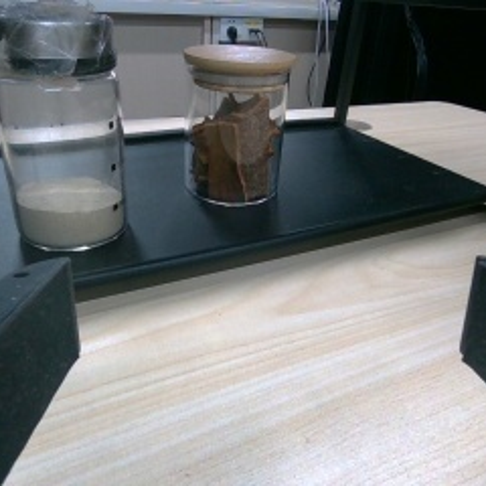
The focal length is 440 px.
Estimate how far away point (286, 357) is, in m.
0.183
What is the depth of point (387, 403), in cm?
16.5
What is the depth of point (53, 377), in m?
0.079
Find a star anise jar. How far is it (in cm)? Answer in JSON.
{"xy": [239, 73], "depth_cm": 23.9}
